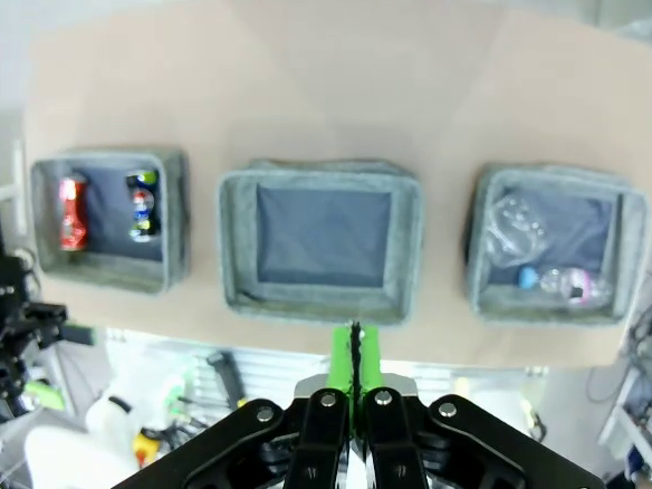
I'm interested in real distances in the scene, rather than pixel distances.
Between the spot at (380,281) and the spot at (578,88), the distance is 45 cm.
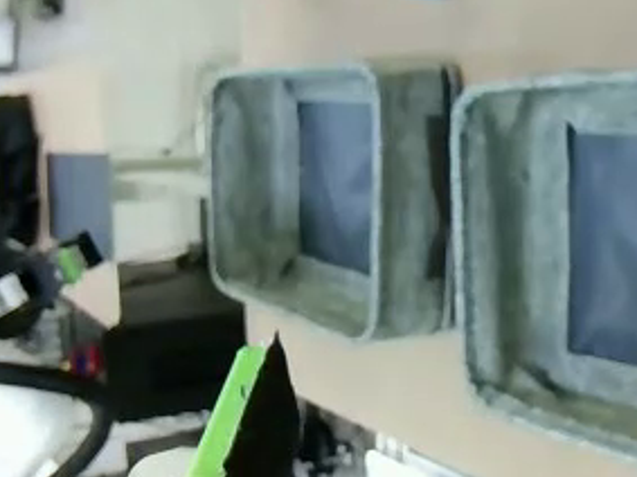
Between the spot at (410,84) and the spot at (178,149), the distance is 293 cm.
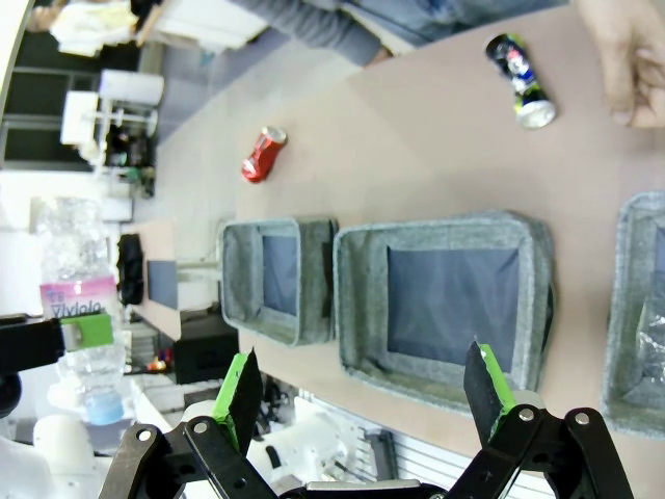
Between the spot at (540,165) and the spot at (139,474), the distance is 46 cm.
